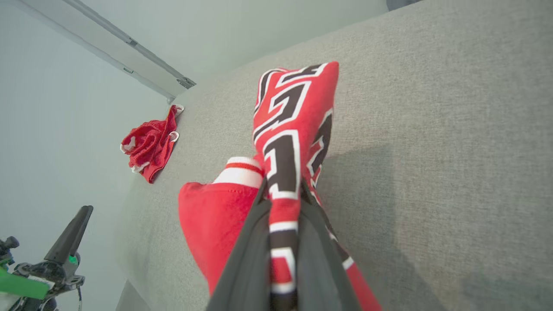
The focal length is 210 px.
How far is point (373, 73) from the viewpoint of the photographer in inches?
8.88

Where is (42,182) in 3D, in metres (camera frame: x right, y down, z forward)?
(-0.797, 0.100, 0.691)

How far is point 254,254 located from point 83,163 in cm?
101.7

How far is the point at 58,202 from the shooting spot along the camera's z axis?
2.359 feet

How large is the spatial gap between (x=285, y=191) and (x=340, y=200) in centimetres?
12.5

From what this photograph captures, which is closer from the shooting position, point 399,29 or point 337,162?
point 337,162

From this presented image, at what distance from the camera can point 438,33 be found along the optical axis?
20.3 centimetres

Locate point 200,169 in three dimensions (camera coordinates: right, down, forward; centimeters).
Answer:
(-12.5, 2.6, 35.6)

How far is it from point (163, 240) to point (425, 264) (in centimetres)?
37.9

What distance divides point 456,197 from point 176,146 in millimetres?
466

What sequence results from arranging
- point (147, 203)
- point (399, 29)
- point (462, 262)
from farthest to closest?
point (147, 203), point (399, 29), point (462, 262)

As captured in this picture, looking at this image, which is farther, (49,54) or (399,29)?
(49,54)

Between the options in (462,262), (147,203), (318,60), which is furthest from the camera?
(147,203)

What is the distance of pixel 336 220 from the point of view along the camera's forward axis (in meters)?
0.185

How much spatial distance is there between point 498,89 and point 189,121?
475 millimetres

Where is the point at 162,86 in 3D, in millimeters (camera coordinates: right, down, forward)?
(-545, -329, 1023)

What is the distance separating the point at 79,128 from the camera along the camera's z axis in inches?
30.80

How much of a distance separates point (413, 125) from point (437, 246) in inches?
3.74

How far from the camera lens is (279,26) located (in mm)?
634

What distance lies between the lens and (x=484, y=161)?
14.0 centimetres

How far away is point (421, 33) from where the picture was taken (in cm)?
21.5

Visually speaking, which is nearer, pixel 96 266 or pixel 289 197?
pixel 289 197

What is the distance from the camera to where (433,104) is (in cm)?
17.5
